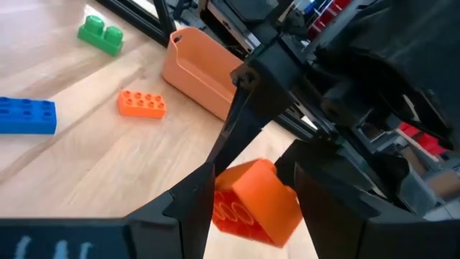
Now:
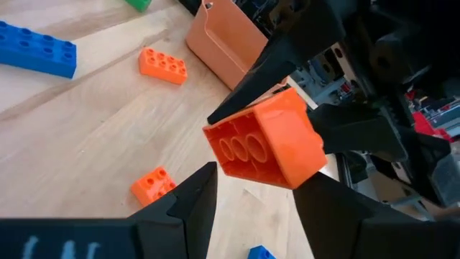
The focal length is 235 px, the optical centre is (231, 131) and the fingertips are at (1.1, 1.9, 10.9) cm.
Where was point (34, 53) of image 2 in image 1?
[15, 118]
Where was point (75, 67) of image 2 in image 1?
[55, 123]
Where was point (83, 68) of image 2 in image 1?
[64, 122]
